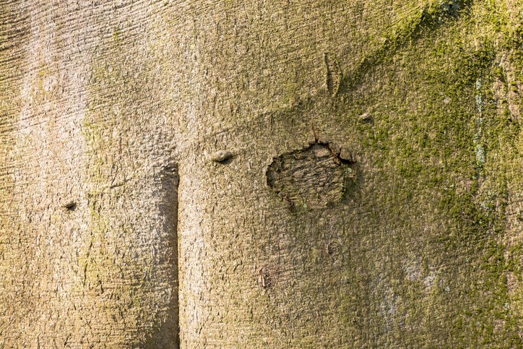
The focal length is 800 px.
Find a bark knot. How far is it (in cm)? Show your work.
Location: (311, 176)
Edges: (266, 178), (355, 174)
Span in pixels = sqrt((355 - 266)^2 + (178 - 174)^2) = 89 px
Real span ≈ 11.0 cm
Depth = focal length * real span / span in pixels = 800 * 11.0 / 89 = 98.9 cm
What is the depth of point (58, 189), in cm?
110.0
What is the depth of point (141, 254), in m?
1.06
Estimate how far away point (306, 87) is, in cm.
99.9
